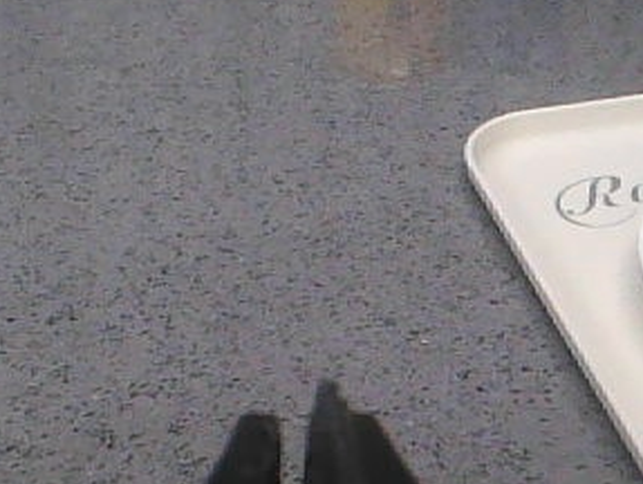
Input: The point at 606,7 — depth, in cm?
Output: 57.3
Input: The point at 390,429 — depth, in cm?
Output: 32.6
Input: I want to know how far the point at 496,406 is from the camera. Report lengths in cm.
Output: 33.3
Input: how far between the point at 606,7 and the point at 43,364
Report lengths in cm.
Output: 36.1
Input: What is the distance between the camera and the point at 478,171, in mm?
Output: 427
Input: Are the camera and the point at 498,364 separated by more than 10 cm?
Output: Yes.
